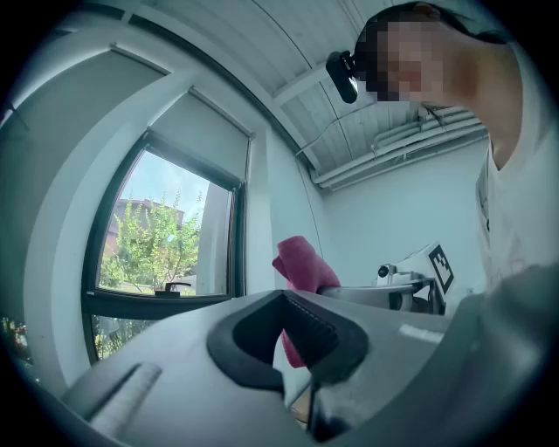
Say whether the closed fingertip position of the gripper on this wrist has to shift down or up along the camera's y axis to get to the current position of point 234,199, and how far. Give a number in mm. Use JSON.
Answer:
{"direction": "up", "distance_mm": 232}

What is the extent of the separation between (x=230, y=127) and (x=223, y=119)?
4.17 inches

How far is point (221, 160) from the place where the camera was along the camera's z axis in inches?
32.98

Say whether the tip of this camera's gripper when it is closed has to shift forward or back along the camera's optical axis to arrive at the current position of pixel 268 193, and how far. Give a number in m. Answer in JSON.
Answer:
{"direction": "forward", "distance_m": 0.699}

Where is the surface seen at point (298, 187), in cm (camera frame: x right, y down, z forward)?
(18.3, -38.0, 132.1)

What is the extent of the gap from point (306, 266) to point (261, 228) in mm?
664

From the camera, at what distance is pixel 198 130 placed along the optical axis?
0.72 meters

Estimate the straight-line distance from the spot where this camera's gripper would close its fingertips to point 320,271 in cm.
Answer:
3.2

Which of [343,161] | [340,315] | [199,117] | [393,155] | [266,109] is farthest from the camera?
[343,161]

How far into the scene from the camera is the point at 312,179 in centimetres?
193.9

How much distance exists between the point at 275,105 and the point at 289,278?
1.53 metres

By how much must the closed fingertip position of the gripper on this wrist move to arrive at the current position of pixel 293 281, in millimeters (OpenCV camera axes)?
(4, -1, 3)

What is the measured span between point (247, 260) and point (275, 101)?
143.7 centimetres

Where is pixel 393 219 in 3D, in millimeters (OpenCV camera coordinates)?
(1573, -63, 1507)

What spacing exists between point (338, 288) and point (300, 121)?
6.078 ft

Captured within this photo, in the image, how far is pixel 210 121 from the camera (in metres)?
0.83

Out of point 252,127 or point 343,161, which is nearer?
point 252,127

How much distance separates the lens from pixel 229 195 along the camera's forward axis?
966 millimetres

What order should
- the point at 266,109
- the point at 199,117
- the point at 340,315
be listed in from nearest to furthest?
the point at 340,315 < the point at 199,117 < the point at 266,109

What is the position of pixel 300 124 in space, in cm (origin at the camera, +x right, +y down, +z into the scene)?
(25.6, -125.7, 141.6)

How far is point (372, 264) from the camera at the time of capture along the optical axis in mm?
1537

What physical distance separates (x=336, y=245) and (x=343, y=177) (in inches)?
41.04

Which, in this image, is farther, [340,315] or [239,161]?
[239,161]

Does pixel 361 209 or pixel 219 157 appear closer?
pixel 219 157

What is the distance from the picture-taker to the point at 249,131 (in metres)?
1.15

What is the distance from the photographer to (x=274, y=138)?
122.5 centimetres

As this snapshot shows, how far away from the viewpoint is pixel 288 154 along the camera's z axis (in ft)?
4.67
